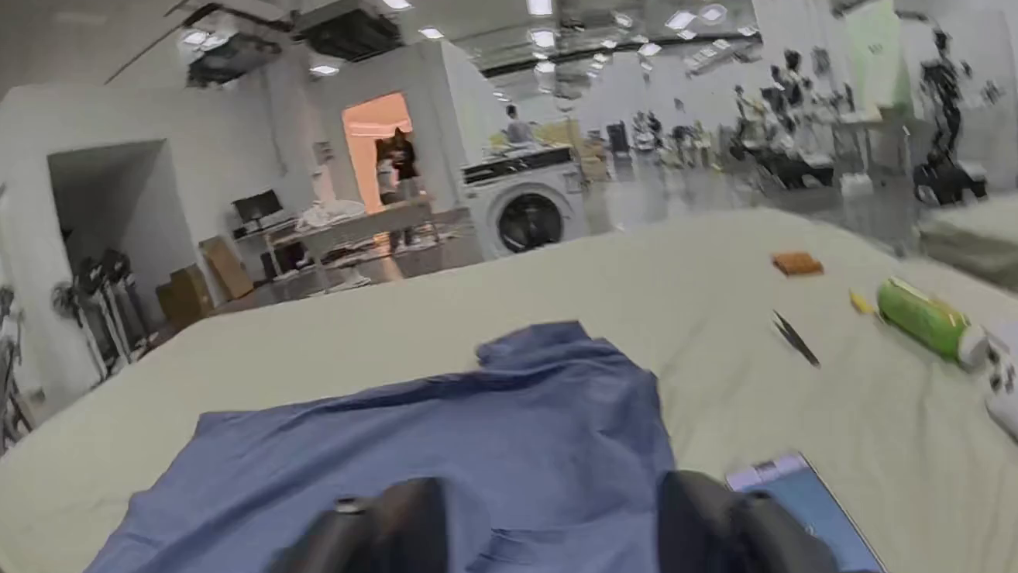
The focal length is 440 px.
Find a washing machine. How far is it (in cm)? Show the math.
Location: (522, 194)
Edge pixels: (470, 213), (581, 184)
Span in pixels = √((581 − 470)² + (213 − 184)²) = 115 px
Actual span ≈ 59.4 cm
Distance = focal length × actual span ÷ span in pixels = 440 × 59.4 ÷ 115 = 227.3 cm
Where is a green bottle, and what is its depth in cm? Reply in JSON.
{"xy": [925, 318], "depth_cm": 39.1}
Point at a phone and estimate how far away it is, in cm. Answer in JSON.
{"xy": [791, 479], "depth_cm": 28.6}
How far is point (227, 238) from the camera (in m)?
5.000
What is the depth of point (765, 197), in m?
4.344
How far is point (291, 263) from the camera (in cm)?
568.6
